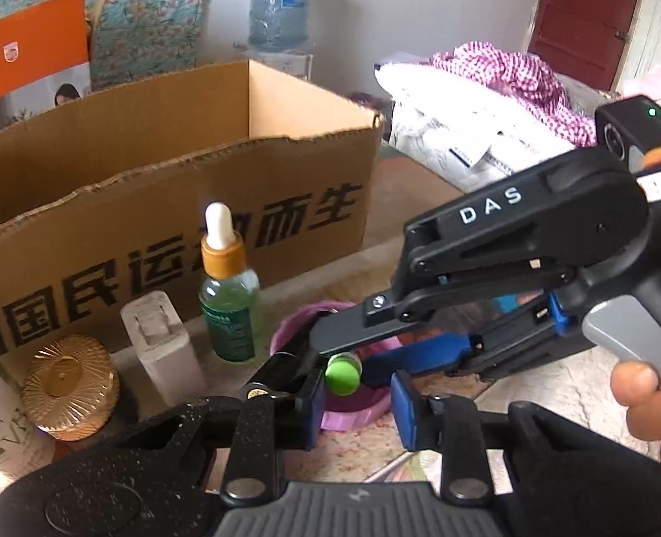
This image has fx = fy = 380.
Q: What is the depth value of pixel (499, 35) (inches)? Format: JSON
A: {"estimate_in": 86.5}
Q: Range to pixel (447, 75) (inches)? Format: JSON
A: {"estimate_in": 21.6}
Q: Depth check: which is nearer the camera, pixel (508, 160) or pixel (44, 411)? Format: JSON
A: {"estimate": "pixel (44, 411)"}
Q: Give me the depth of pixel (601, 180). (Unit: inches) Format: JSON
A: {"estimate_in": 3.6}
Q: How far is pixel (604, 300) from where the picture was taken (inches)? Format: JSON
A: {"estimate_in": 4.5}
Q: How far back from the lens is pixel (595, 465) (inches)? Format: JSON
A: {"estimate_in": 2.1}
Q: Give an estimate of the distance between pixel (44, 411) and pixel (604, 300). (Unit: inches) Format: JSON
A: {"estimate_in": 9.9}
